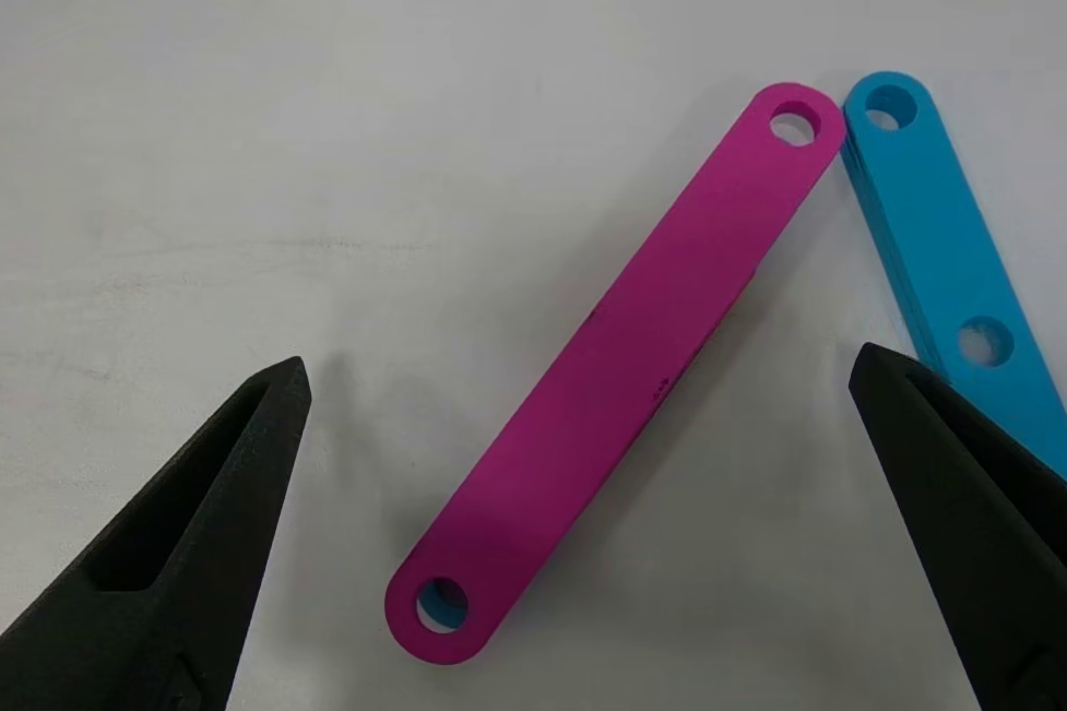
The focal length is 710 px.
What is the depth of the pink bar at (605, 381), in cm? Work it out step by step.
True size ≈ 13.0 cm
Edges: (408, 651), (818, 93)
Size in the image = √((818 - 408)² + (651 - 93)²) = 692 px
Distance = focal length × true size / size in the image = 710 × 13.0 / 692 = 13.3 cm
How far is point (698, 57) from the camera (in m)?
0.155
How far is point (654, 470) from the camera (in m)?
0.134
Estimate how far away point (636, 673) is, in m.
0.125
